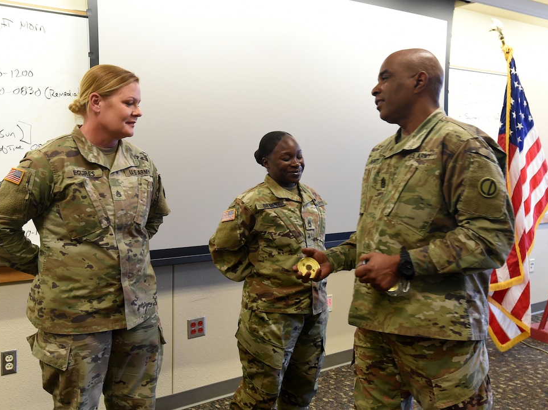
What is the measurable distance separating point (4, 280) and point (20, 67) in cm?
96

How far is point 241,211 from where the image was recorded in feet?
6.39

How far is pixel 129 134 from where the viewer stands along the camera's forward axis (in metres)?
1.62

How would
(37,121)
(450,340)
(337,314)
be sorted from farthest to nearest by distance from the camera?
1. (337,314)
2. (37,121)
3. (450,340)

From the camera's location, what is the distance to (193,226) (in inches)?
101

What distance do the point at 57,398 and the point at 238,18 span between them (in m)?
2.05

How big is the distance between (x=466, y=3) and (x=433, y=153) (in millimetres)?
2861

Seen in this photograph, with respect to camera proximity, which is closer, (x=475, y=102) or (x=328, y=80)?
(x=328, y=80)

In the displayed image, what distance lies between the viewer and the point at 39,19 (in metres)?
2.09

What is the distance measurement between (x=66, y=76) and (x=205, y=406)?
74.2 inches

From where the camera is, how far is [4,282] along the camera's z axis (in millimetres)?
2098

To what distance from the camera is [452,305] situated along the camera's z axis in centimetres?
131

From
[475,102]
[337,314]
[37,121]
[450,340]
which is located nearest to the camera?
[450,340]

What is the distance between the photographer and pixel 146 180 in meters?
1.72

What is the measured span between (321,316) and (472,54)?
288cm

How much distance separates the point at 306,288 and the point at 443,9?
2.57 metres

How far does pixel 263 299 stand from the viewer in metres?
1.91

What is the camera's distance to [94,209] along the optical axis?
5.05ft

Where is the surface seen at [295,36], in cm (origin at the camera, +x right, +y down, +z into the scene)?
(13, -101, 283)

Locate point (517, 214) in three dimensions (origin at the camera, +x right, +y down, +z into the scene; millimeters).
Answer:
(1639, 61, 3207)

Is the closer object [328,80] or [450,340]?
[450,340]

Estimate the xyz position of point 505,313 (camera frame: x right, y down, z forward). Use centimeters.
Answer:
(155, 73, 319)
